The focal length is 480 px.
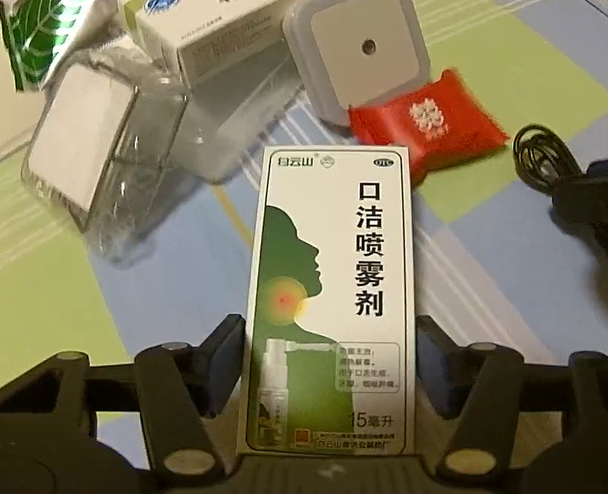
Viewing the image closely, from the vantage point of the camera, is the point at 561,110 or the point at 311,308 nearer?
the point at 311,308

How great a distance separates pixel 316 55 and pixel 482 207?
0.103 m

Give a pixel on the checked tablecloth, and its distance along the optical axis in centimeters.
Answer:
(501, 44), 25.9 centimeters

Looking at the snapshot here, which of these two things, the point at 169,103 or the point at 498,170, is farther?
the point at 498,170

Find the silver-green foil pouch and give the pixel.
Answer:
(83, 6)

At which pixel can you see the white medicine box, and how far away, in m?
(244, 6), 0.201 m

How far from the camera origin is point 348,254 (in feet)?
0.505

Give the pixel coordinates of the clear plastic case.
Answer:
(109, 160)

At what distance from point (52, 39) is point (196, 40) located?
11.1 cm

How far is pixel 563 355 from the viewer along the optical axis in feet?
0.575

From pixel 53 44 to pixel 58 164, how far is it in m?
0.096

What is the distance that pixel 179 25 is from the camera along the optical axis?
7.74 inches

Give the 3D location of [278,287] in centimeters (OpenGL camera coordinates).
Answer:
(-0.8, -1.3, -15.2)

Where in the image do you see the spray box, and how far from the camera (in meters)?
(331, 295), 0.149 meters

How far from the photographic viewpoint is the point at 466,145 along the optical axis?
0.209 metres

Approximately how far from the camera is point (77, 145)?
0.611 feet

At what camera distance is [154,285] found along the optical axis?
0.203 m

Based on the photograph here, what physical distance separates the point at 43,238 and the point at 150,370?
162mm

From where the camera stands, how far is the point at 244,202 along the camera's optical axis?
21.9 cm

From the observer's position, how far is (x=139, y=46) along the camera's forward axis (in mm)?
219

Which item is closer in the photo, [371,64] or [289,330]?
[289,330]

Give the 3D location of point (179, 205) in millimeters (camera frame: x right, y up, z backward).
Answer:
(-59, 19, -220)
